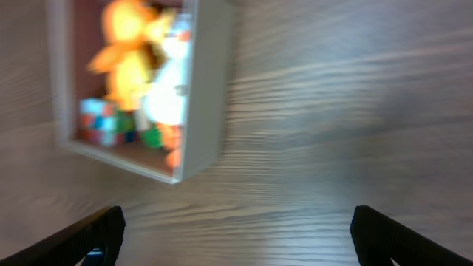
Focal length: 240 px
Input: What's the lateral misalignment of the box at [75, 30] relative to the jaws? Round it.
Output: 20 cm to the left
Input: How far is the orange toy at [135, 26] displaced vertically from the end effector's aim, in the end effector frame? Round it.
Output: 7 cm up
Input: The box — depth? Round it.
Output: roughly 30 cm
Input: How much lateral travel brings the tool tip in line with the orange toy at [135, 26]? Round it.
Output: 12 cm to the left
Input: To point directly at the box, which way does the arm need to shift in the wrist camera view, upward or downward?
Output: up
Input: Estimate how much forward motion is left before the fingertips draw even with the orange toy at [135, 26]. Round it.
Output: roughly 23 cm
